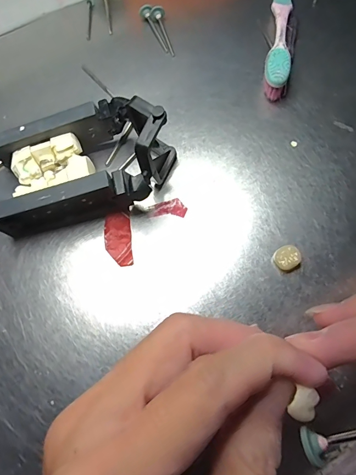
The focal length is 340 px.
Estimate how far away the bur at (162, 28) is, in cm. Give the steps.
Endpoints: (159, 6), (171, 56)
True size ≈ 3.6 cm
Size in the image = sqrt((171 - 159)^2 + (56 - 6)^2) = 51 px
Distance = focal length * true size / size in the image = 340 * 3.6 / 51 = 24.0 cm
